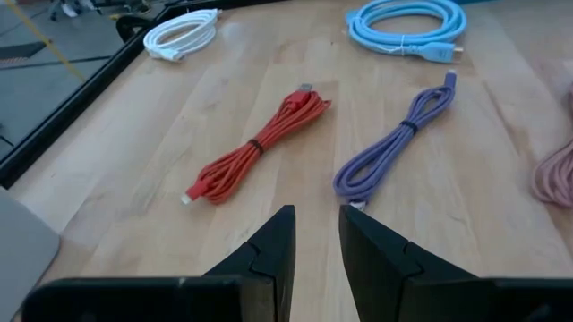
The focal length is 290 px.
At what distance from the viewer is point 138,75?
0.444 meters

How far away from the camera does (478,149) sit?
0.230m

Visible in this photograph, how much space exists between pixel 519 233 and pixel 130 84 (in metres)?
0.483

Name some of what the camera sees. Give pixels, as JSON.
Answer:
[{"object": "purple cable", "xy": [393, 142]}, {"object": "red cable", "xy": [255, 147]}]

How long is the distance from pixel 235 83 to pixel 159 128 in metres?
0.108

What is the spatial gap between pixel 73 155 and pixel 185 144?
14.4 cm

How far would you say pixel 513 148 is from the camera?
0.225 metres

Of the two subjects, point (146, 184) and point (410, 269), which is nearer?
point (410, 269)

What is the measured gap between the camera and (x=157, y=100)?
0.381 metres

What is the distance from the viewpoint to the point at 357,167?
0.231 metres

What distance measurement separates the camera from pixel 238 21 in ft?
1.682

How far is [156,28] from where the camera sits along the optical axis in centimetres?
51.3

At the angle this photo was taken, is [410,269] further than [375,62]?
No

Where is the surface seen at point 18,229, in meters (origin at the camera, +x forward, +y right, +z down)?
(0.211, -0.199, 0.048)

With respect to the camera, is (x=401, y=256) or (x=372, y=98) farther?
(x=372, y=98)

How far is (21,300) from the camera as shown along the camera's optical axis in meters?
0.215

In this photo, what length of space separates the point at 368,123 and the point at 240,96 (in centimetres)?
15.9

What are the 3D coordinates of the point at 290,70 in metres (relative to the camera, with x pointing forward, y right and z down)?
(0.368, 0.002, -0.120)
